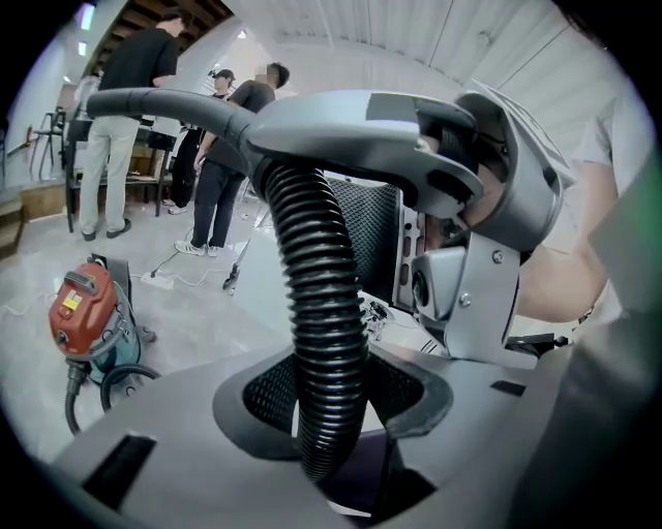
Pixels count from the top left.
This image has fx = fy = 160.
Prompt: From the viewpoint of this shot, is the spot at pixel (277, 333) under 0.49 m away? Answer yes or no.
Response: No

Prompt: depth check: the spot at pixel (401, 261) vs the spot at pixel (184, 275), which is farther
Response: It would be the spot at pixel (184, 275).

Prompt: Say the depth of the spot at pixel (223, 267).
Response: The spot at pixel (223, 267) sits about 1.204 m away.

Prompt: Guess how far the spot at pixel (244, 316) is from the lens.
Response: It's roughly 0.946 m from the lens.

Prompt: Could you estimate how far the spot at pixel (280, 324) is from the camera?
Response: I'd say 0.963 m.

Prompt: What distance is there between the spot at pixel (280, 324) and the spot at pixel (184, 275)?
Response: That's roughly 0.794 m.

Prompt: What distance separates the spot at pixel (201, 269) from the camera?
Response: About 1.031 m.

